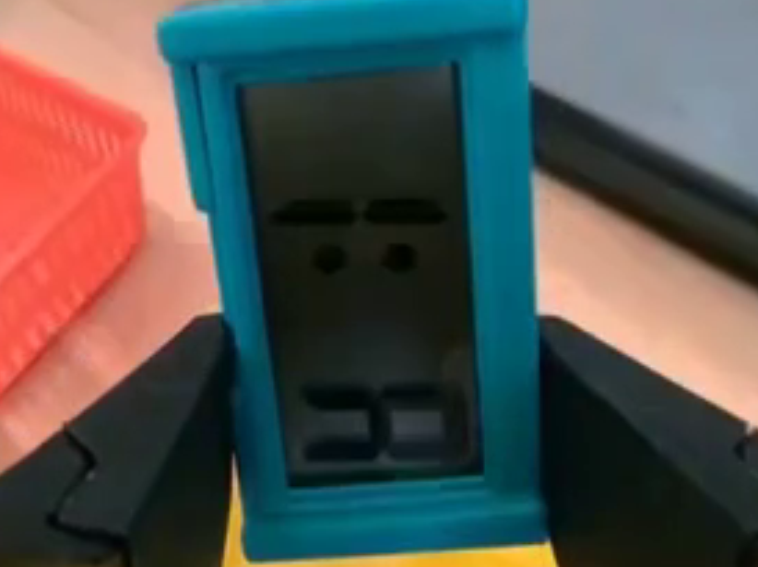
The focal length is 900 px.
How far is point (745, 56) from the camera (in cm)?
146.9
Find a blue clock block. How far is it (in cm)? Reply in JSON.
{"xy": [352, 87], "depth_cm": 8.8}
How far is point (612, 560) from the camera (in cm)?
7.9
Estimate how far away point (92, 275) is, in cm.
31.3
